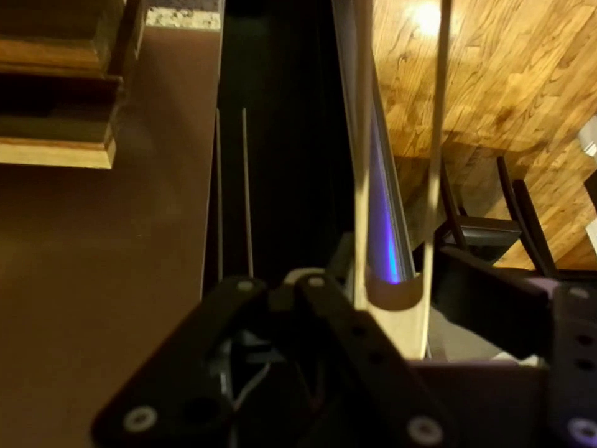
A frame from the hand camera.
lens-to-spot at (12,317) distance = 295 mm
camera range gap the spot at (406,190) over the spot at (172,107) = 2330 mm
the spot at (565,356) camera distance = 85 mm
far object the spot at (45,328) vs the spot at (254,203) = the spot at (254,203)
